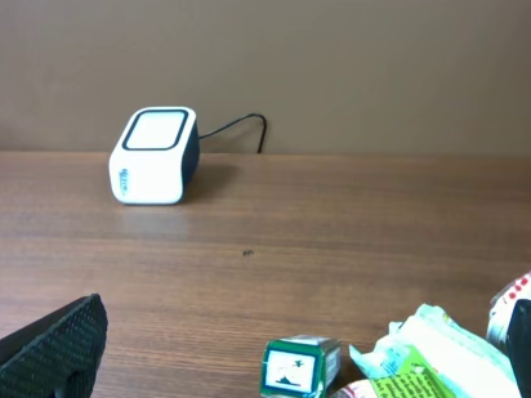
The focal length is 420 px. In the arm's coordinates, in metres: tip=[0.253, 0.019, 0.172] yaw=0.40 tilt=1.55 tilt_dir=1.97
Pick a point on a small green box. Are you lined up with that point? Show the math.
Small green box: at (300, 360)
Going straight down, the gripper lands: below the image
Error right in the image ~ -0.004 m
Error up in the image ~ 0.075 m
Image right, in the arm's axes = (cos(yaw), sin(yaw)) = (cos(0.40), sin(0.40)) = (0.921, 0.389)
Image up, in the arm's axes = (-sin(yaw), cos(yaw)) = (-0.389, 0.921)
Move = error right * image right + error up * image up = -0.004 * (0.921, 0.389) + 0.075 * (-0.389, 0.921) = (-0.033, 0.068) m
Target = tip + move = (0.253, 0.019) + (-0.033, 0.068) = (0.220, 0.087) m
Distance to move = sqrt((-0.033)**2 + 0.068**2) = 0.076 m
Lined up (within 0.02 m)? 0.076 >= 0.02, so no
